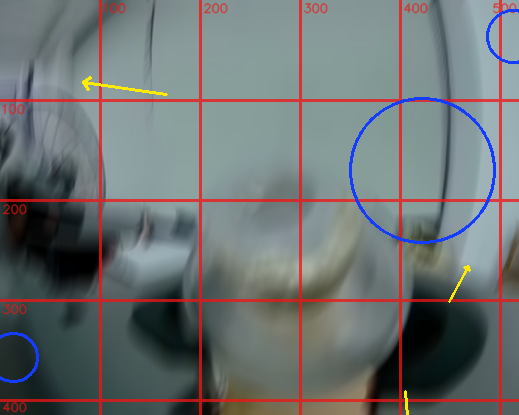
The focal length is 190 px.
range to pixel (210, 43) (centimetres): 76
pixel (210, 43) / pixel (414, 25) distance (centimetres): 100
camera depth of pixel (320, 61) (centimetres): 62
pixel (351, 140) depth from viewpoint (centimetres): 70
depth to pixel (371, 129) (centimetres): 65
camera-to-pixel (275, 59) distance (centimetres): 68
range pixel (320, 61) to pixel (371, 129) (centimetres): 37
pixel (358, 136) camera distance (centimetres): 69
